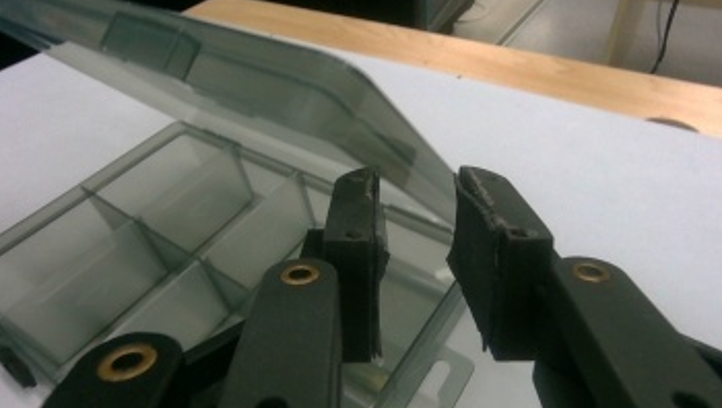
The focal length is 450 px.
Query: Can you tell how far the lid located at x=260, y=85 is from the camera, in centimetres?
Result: 7.8 cm.
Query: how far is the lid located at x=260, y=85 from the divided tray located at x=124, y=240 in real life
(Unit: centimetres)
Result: 16.8 cm.
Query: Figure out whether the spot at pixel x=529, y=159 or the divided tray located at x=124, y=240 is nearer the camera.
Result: The divided tray located at x=124, y=240.
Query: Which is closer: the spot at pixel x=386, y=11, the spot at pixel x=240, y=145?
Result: The spot at pixel x=240, y=145.
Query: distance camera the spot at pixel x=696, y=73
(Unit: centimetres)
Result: 150.5 cm.
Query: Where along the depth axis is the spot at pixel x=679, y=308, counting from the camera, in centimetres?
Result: 19.3 cm.
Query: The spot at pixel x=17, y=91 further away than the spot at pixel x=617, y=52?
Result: Nope.
